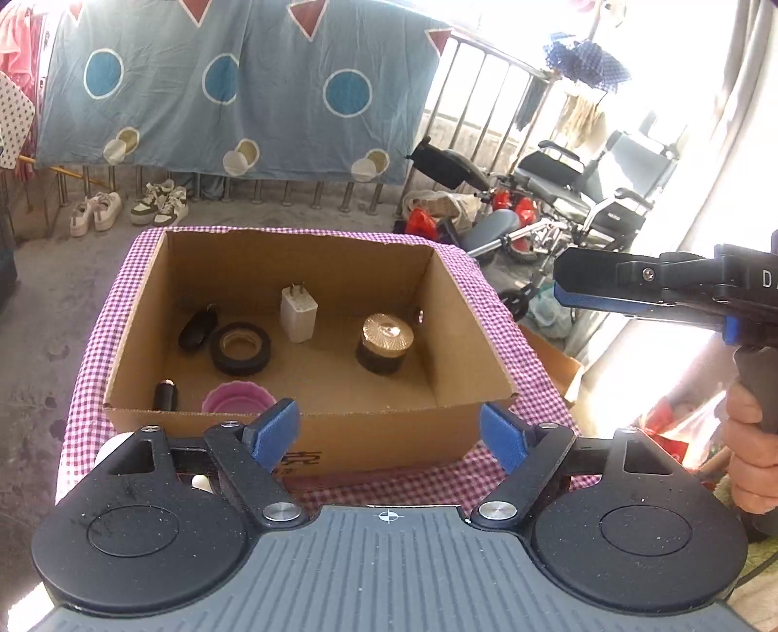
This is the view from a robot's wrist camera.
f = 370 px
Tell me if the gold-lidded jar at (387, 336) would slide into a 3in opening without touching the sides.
yes
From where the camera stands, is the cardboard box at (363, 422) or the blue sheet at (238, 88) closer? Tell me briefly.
Should be the cardboard box.
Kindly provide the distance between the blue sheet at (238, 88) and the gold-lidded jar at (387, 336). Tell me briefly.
Looks like 50.4in.
